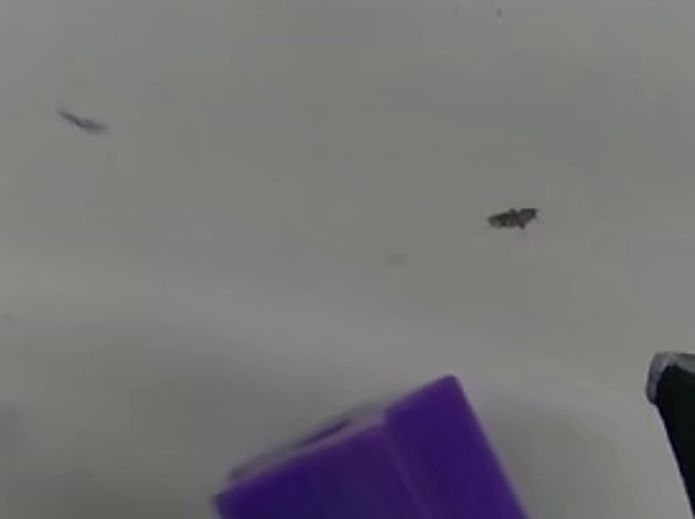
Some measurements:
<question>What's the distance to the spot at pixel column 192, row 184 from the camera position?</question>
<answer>I'd estimate 13.3 cm.</answer>
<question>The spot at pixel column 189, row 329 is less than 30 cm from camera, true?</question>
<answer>yes</answer>
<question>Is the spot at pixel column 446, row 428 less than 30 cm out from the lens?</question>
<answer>yes</answer>
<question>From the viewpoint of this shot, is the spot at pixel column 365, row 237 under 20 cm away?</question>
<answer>yes</answer>
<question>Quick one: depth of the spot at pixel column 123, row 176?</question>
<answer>13.0 cm from the camera.</answer>
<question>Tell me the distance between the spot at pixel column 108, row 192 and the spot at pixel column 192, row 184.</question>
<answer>Roughly 1.1 cm in a straight line.</answer>
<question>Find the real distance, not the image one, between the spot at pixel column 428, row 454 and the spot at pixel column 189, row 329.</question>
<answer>I get 3.6 cm.</answer>
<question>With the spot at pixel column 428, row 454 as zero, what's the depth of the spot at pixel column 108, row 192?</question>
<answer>2.0 cm more distance.</answer>
